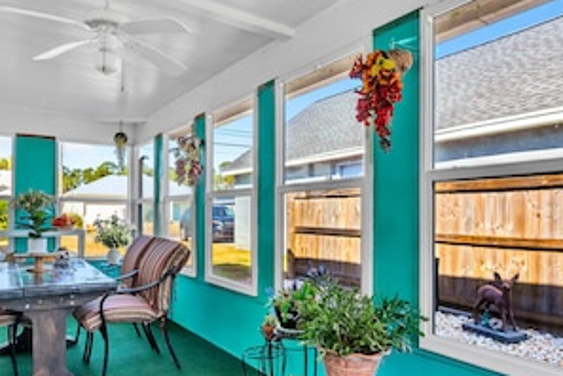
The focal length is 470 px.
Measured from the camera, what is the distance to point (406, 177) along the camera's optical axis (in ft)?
7.65

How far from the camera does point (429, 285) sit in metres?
2.19

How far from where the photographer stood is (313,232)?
3113 millimetres

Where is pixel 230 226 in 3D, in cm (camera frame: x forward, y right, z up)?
(412, -43, -36)

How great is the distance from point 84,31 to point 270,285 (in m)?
2.17

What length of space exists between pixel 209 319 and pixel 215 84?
216 cm

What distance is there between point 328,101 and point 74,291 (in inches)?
80.7

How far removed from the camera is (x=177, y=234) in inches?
210

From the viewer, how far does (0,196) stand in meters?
5.76

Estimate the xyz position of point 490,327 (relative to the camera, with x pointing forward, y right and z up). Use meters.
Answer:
(1.97, 0.91, -0.61)

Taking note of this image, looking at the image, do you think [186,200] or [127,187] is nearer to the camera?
[186,200]

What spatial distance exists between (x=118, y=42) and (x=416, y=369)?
2.32 m

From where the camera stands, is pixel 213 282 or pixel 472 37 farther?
pixel 213 282

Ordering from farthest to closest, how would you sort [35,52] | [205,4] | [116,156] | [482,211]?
[116,156] → [35,52] → [205,4] → [482,211]

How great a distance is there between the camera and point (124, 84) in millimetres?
4671

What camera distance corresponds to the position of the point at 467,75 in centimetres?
216

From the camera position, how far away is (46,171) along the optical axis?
6024 mm

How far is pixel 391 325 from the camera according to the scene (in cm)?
208

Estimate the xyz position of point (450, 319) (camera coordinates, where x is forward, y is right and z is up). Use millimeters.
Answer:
(2122, 791, -619)

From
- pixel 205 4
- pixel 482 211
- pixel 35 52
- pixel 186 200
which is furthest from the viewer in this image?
pixel 186 200

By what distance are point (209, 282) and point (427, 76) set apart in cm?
284

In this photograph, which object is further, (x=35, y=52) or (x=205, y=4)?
(x=35, y=52)

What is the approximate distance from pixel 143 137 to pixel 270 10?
3742 mm
